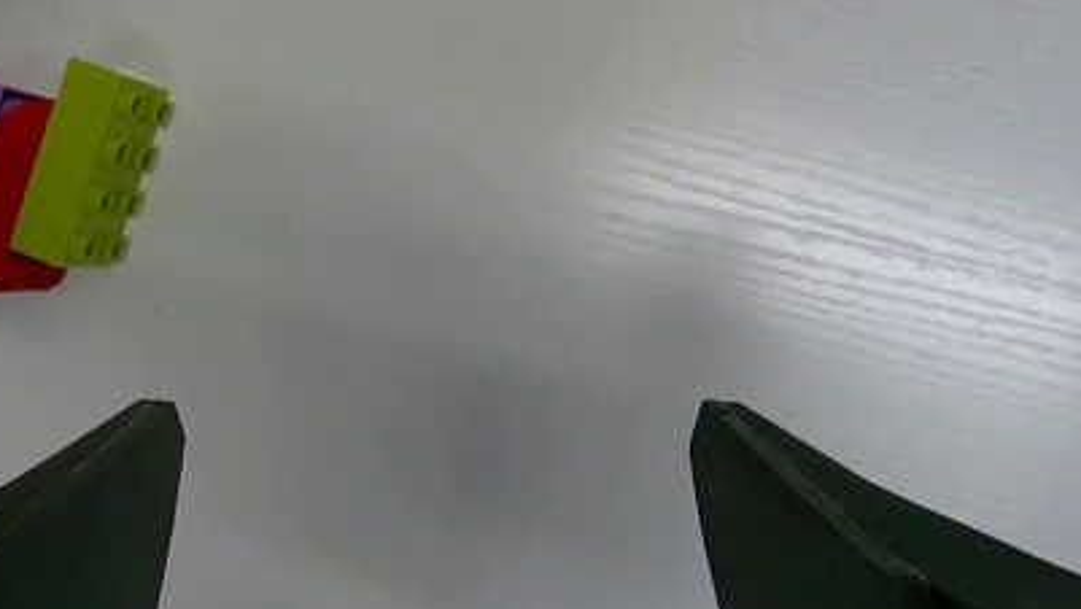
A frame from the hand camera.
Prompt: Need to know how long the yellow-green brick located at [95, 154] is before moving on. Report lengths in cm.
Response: 6.2 centimetres

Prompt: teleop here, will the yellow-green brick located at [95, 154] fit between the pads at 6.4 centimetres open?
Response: yes

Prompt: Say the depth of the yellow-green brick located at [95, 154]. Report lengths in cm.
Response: 32.6 centimetres

